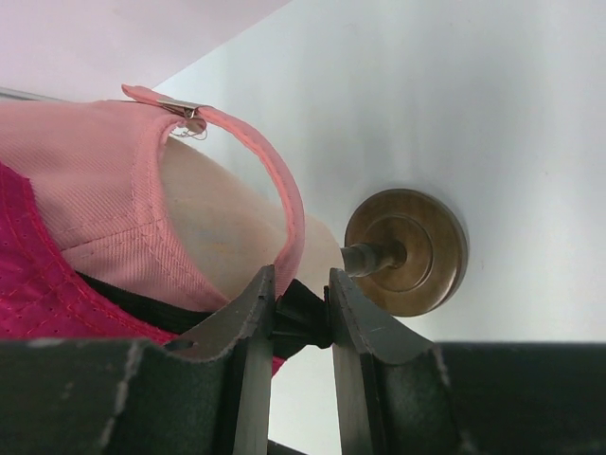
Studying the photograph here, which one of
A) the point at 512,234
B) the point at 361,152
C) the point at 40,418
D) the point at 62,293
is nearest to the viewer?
the point at 40,418

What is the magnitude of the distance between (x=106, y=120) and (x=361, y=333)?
13.2 cm

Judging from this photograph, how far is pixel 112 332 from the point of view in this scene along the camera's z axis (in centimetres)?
12.0

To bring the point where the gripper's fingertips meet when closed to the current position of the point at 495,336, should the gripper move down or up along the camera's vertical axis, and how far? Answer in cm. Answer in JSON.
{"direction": "down", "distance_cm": 9.8}

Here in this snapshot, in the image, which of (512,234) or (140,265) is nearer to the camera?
(140,265)

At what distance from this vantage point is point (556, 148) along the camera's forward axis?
0.362m

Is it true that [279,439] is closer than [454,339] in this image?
No

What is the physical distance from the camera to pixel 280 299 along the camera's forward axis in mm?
134

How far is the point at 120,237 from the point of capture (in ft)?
0.416

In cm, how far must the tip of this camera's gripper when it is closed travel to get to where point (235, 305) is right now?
5.3

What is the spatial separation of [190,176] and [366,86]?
39.4cm

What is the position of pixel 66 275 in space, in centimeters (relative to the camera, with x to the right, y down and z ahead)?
(-7.7, 1.5, 11.8)

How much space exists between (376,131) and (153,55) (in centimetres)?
47.2

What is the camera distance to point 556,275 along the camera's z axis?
1.191ft

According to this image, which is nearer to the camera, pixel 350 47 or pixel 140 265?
pixel 140 265

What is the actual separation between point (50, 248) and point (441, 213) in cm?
38.4

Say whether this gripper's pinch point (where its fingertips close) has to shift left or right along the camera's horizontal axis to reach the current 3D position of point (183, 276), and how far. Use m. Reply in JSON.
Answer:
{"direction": "left", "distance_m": 0.044}

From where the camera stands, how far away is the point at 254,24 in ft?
2.029

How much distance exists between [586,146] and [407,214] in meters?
0.183

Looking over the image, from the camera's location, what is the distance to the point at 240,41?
2.117 ft

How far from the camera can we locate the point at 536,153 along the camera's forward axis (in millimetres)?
372

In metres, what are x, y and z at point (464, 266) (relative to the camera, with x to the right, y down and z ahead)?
(0.176, 0.041, 0.413)

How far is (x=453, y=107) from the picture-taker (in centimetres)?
42.2

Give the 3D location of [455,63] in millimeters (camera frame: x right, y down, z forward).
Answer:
(170, -189, 419)

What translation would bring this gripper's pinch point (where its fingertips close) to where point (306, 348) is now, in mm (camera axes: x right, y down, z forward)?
(0, 163, 413)

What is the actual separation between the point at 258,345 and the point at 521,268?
377mm

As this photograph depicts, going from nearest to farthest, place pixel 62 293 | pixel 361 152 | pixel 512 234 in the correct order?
pixel 62 293, pixel 512 234, pixel 361 152
